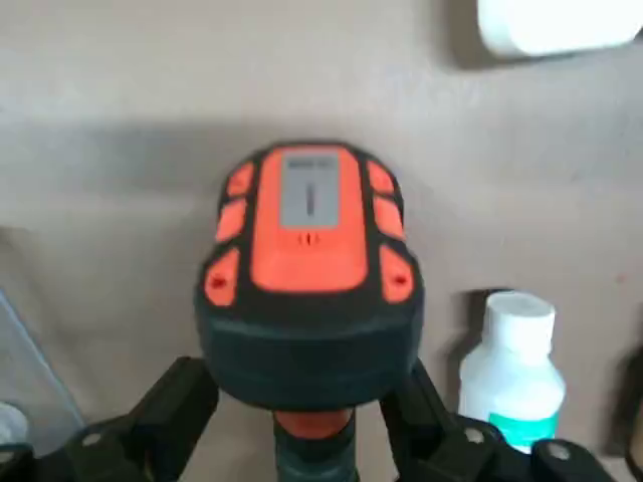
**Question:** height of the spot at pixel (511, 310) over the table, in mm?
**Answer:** 24

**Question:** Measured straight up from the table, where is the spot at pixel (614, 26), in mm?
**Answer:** 20

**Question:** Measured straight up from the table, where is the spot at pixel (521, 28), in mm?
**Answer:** 33

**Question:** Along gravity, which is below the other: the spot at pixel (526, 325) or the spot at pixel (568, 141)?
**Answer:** spot at pixel (568, 141)

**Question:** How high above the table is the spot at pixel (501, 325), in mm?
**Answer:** 28

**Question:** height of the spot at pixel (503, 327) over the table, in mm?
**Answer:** 29

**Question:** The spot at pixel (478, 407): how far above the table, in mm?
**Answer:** 32

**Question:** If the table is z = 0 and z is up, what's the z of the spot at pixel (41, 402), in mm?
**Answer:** 0

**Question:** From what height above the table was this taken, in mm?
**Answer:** 178

